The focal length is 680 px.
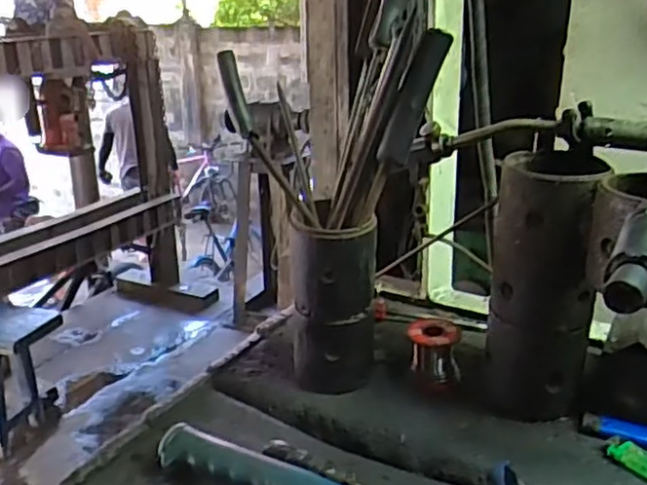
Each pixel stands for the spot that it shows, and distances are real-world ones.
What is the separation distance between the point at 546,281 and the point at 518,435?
5.69 inches

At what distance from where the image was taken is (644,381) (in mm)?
594

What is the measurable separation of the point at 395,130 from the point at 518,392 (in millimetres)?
267

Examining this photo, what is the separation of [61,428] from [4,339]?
591 mm

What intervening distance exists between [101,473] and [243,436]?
124mm

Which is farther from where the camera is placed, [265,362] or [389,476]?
[265,362]

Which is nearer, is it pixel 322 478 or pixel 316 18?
pixel 322 478

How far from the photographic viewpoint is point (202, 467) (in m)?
0.550

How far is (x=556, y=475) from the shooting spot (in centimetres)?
55.8

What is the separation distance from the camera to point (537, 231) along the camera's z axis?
56.1cm

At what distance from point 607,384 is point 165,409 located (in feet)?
1.349

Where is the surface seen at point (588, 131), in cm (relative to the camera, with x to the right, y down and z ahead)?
(23.2, -9.7, 59.3)

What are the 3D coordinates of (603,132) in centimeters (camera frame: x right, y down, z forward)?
(24.2, -9.5, 58.4)

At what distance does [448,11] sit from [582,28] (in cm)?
21.1

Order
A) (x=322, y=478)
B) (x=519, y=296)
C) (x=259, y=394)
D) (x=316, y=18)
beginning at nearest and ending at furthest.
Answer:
(x=322, y=478), (x=519, y=296), (x=259, y=394), (x=316, y=18)

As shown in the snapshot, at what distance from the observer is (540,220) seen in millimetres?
556

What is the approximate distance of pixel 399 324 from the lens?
31.11 inches

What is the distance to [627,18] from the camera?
780 millimetres

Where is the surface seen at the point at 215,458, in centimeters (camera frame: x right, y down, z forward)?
(-8.7, 17.5, 54.7)

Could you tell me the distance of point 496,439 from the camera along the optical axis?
60.6cm

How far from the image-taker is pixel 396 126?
0.605 meters

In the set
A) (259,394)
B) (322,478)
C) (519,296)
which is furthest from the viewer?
(259,394)
